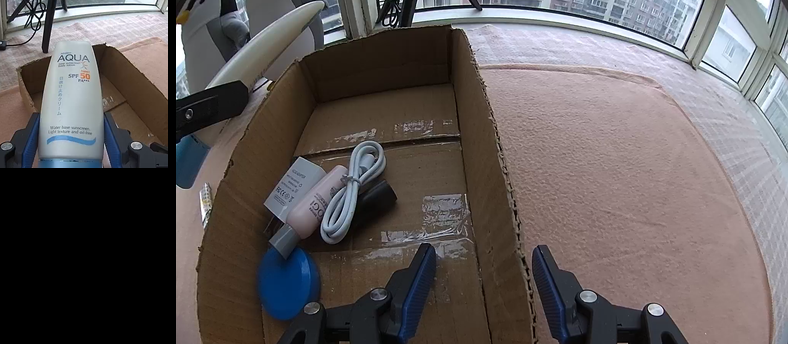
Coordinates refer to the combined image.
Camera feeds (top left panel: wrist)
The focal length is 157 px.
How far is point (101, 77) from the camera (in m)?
0.289
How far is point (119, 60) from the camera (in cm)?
25.7
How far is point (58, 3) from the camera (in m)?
0.423
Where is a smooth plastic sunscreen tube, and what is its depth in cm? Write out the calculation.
Pixel: (72, 100)
Opposite edges: (39, 120), (103, 123)
Size in the image = √((103 - 39)² + (123 - 120)²) = 64 px
Actual size ≈ 4.3 cm
Depth = focal length × actual size / size in the image = 157 × 4.3 / 64 = 10.5 cm
